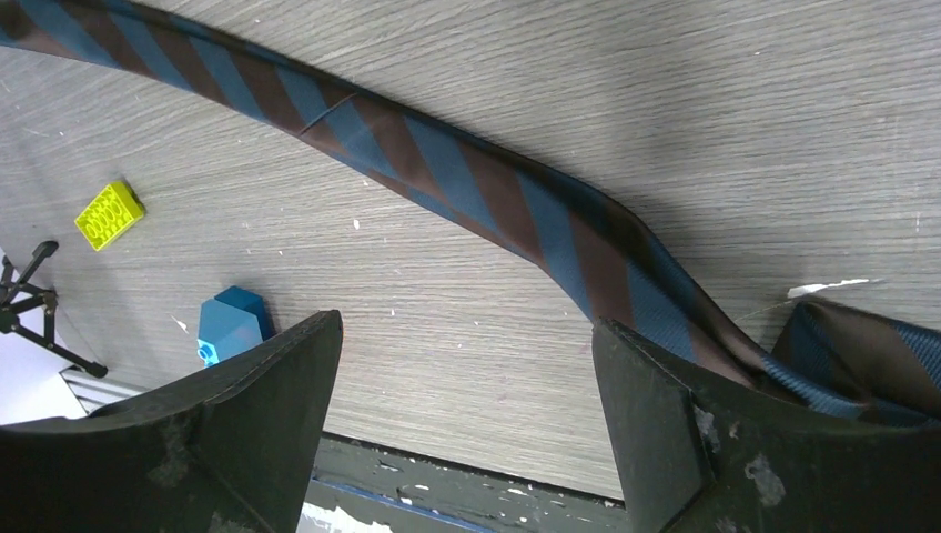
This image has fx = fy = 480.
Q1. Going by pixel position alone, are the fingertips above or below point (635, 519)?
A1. The fingertips appear above point (635, 519) in the picture.

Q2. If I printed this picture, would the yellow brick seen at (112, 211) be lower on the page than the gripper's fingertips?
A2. No.

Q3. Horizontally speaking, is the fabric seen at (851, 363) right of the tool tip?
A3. Yes

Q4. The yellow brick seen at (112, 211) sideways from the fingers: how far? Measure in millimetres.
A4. 297 mm left or so.

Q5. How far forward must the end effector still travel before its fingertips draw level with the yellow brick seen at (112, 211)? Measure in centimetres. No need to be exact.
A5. Still 20 cm.

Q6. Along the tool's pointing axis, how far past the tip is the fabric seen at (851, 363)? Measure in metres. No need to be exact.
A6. Estimated 0.01 m.

